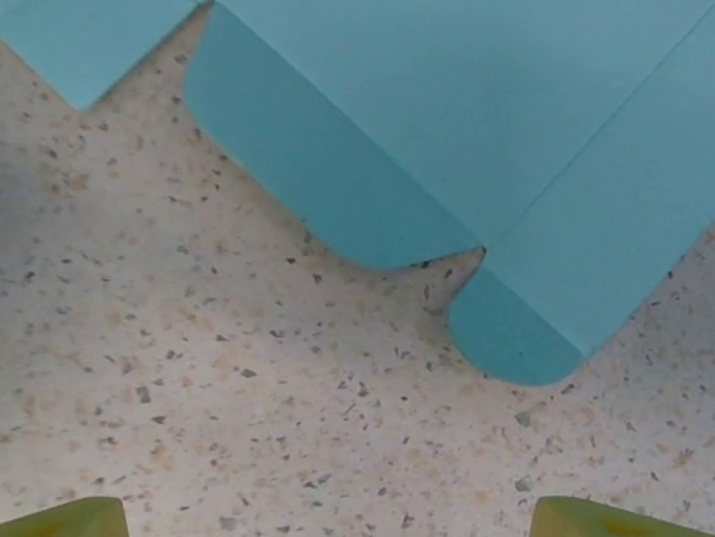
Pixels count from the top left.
(1) Give an estimate of the distance between the point at 456,295 and the point at 231,182. (in m) Format: JSON
Solution: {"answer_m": 0.068}
(2) How far is the point at 383,333 from the point at 359,64, in m? Format: JSON
Solution: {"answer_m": 0.075}
(3) Compute the depth of the point at 383,333 in camera coordinates. (in m) Format: JSON
Solution: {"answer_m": 0.175}
(4) Range to the point at 359,64, in m? Format: JSON
Solution: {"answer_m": 0.182}
(5) distance from camera to the point at 456,295, in m? Format: JSON
Solution: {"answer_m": 0.177}
(6) Could you check if the point at 364,351 is closer to the camera than 0.3 m? Format: JSON
Solution: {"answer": true}
(7) So how far is the point at 276,517 from the point at 511,213, in m? Format: JSON
Solution: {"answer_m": 0.102}
(8) distance from camera to the point at 231,182, in m? Format: JSON
Solution: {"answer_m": 0.177}
